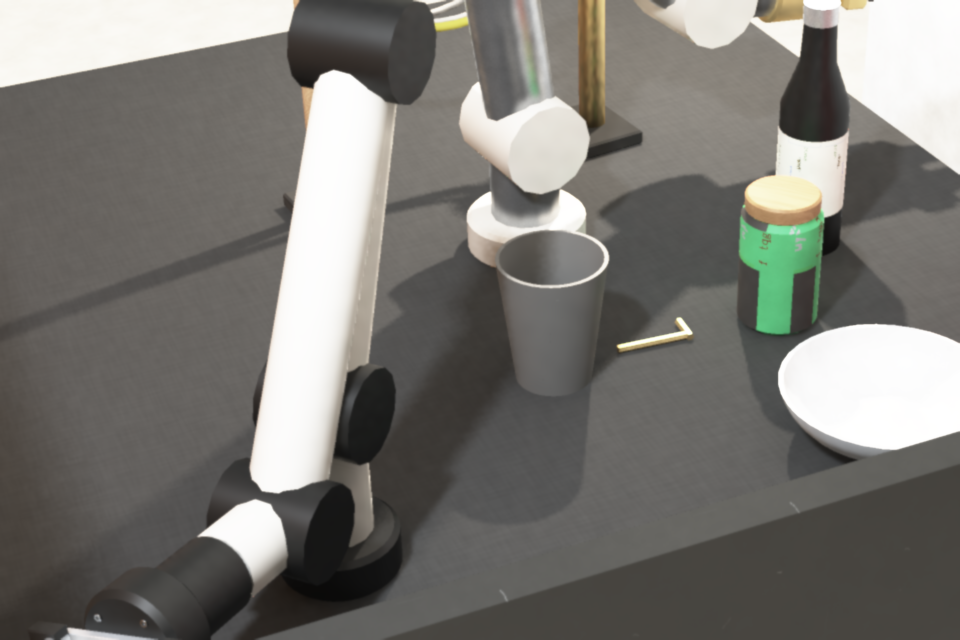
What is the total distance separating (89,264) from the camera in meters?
1.661

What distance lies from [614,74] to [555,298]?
621 millimetres

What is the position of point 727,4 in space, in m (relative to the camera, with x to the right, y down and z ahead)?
(0.223, -0.284, 1.637)

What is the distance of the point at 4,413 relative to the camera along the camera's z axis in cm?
146.7

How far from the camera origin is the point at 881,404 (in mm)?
1425

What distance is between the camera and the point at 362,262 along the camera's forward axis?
116.2 cm

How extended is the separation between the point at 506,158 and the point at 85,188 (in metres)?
0.472

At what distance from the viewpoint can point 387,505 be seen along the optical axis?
1.294 m

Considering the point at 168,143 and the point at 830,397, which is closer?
the point at 830,397

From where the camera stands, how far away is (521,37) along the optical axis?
1.513 metres

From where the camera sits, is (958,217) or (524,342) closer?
(524,342)

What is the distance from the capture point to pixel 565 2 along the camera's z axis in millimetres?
2126

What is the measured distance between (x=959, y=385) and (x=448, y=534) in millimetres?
420

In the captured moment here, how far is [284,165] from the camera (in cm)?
180.9

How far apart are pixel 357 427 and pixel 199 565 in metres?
0.156

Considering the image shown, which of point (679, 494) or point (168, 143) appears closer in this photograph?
point (679, 494)

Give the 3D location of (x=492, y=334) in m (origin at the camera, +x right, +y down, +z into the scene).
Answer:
(0.011, 0.012, 1.537)
